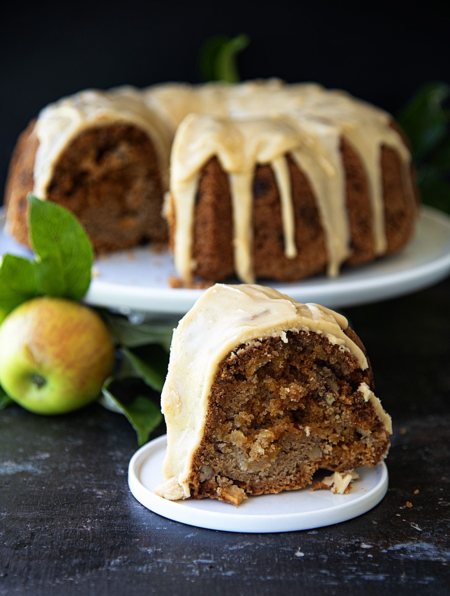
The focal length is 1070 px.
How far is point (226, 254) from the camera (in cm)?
63.8
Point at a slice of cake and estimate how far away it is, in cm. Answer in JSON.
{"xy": [265, 398], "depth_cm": 51.3}
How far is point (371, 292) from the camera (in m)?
0.620
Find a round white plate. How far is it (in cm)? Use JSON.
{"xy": [255, 506], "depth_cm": 50.4}
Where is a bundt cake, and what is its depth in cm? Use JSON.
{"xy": [223, 174], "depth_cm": 62.7}
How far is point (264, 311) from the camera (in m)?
0.509
